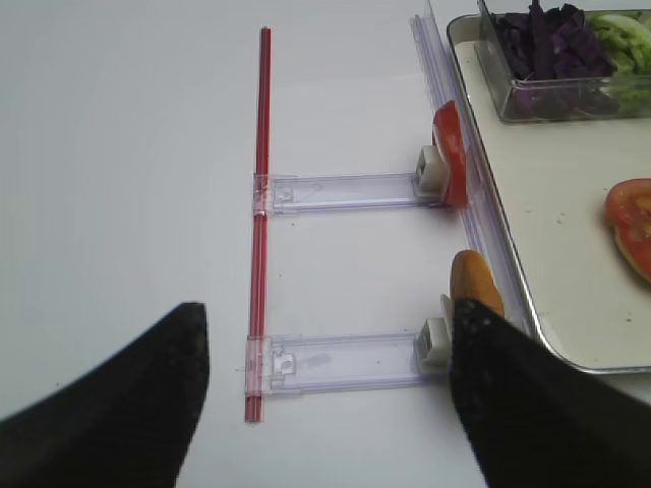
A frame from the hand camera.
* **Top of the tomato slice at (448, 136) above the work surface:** 6.1 centimeters.
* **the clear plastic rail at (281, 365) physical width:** 3.5 centimeters.
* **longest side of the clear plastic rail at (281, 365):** 11.4 centimeters.
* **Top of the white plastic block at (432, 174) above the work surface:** 4.7 centimeters.
